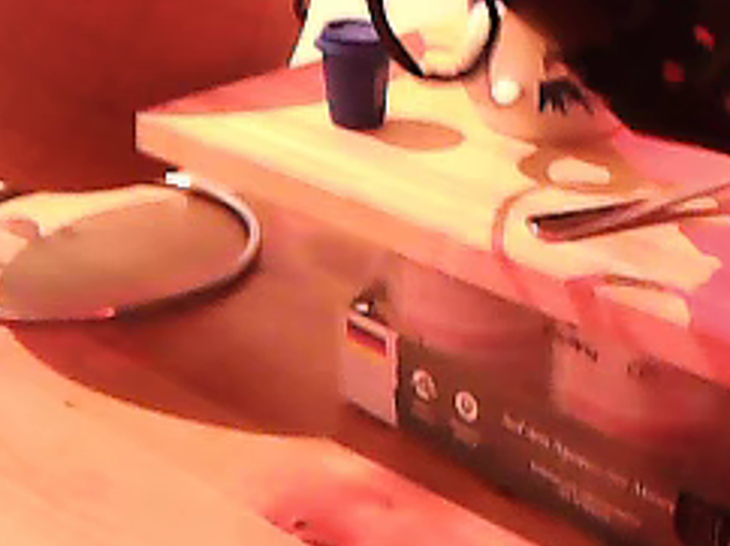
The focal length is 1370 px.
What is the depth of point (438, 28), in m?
0.758
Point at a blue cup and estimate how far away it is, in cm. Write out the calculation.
Pixel: (351, 43)
Opposite edges: (352, 19), (352, 128)
Span in the image = 128 - 19 = 109 px
Real span ≈ 4.8 cm
Distance = focal length · real span / span in the image = 1370 · 4.8 / 109 = 60.3 cm
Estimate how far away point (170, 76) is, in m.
0.696
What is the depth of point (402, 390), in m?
0.643
